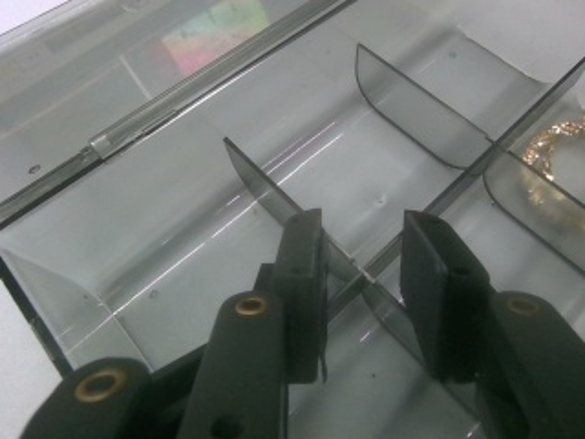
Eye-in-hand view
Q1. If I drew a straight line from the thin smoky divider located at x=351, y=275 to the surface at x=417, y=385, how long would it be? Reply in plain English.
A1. Straight line: 0.042 meters.

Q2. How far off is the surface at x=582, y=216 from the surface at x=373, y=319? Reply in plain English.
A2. Roughly 0.078 meters in a straight line.

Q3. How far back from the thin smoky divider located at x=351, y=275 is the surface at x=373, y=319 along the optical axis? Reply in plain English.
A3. by 0.022 meters

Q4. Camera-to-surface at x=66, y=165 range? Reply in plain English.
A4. The surface at x=66, y=165 sits about 0.100 meters away.

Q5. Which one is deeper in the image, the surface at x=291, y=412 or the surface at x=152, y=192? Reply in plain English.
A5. The surface at x=152, y=192 is further.

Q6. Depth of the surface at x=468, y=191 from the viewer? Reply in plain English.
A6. Roughly 0.133 meters from the viewpoint.

